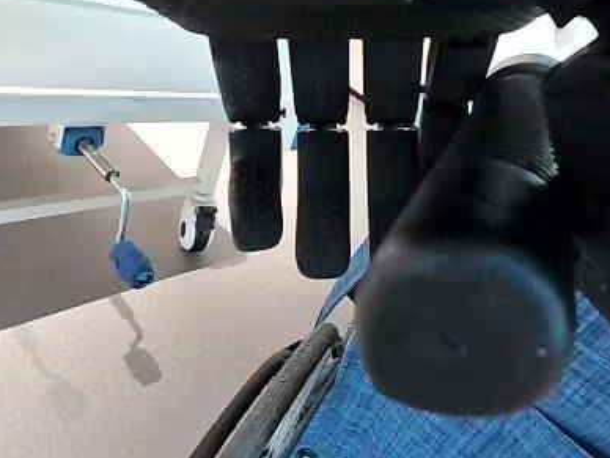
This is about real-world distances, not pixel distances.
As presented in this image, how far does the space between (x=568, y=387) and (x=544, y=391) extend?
0.577 feet

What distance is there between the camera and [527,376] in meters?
0.064

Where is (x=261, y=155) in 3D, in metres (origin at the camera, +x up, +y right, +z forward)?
(0.021, -0.012, 0.134)

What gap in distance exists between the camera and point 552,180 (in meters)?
0.061

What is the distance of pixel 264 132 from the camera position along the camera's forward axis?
134mm

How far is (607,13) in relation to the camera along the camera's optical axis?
4.8 centimetres

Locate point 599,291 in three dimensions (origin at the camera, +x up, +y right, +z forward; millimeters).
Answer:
(-9, 41, 64)

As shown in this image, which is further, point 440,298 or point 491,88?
point 491,88

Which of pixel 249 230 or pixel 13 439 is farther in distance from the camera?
pixel 13 439

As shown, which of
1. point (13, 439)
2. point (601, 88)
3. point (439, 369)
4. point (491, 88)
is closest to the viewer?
point (601, 88)

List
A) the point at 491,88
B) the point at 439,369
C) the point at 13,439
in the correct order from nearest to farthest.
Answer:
the point at 439,369
the point at 491,88
the point at 13,439

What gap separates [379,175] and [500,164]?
6.3 cm

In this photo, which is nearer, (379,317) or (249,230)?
(379,317)

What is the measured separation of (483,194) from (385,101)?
6.5 centimetres

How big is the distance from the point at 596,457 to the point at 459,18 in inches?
8.97

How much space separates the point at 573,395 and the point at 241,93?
0.196m

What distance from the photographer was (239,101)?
0.127 m

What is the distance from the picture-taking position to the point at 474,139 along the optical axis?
0.073m

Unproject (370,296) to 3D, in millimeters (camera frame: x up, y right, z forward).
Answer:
(-10, 9, 69)

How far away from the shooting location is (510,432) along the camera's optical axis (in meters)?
0.235

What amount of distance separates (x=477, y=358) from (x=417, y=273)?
0.015 metres

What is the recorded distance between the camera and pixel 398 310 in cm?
6.7

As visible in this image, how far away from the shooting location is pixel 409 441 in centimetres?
27.2
